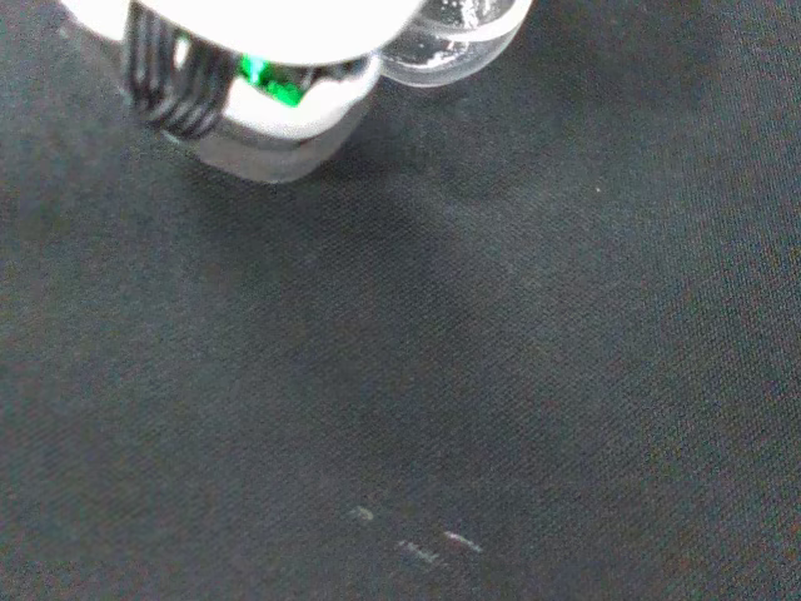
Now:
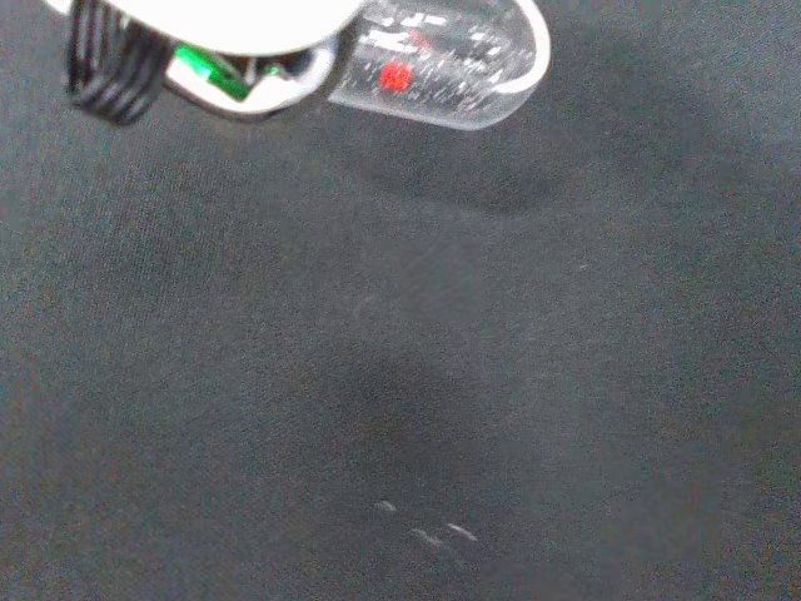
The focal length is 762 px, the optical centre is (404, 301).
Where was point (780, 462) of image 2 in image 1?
out of view
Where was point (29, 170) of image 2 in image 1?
out of view
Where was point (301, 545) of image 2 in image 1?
[262, 570]
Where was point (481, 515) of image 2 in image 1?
[486, 519]
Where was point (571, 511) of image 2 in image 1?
[596, 508]
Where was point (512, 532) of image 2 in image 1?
[525, 539]
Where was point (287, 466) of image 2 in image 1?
[241, 471]
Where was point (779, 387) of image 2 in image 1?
out of view
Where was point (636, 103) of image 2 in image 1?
out of view
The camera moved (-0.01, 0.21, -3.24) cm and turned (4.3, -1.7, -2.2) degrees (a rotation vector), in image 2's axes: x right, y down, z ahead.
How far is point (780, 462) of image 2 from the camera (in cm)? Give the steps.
Same point in image 1: out of view, so can't triangulate
Estimated depth ≈ 16.1 cm
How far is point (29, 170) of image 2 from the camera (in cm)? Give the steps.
Same point in image 1: out of view, so can't triangulate
Estimated depth ≈ 16.9 cm
